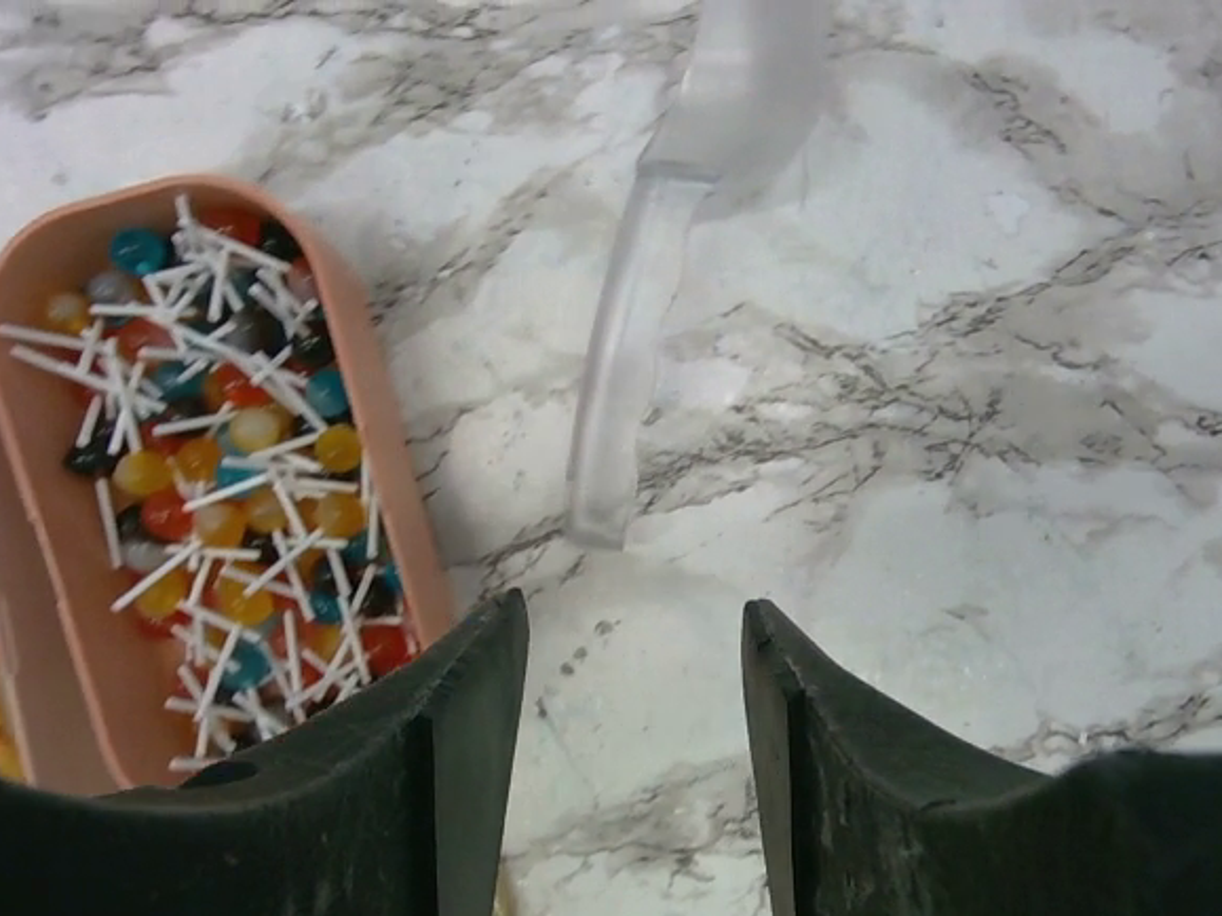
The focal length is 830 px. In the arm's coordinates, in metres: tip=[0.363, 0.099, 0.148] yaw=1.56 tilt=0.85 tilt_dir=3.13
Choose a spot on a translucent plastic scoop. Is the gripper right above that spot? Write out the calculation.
Translucent plastic scoop: pixel (743, 110)
Where the gripper would land: (650, 563)
Error right in the picture ≈ 0.032 m
Error up in the picture ≈ 0.149 m
Picture right, in the arm's axes = (cos(yaw), sin(yaw)) = (cos(1.56), sin(1.56)) = (0.011, 1.000)
Picture up, in the arm's axes = (-sin(yaw), cos(yaw)) = (-1.000, 0.011)
Move = error right × picture right + error up × picture up = 0.032 × (0.011, 1.000) + 0.149 × (-1.000, 0.011) = (-0.149, 0.034) m
Target = tip + move = (0.363, 0.099) + (-0.149, 0.034) = (0.214, 0.133) m
Distance to move = √((-0.149)² + 0.034²) = 0.153 m
Lined up (within 0.02 m)? 0.153 ≥ 0.02, so no
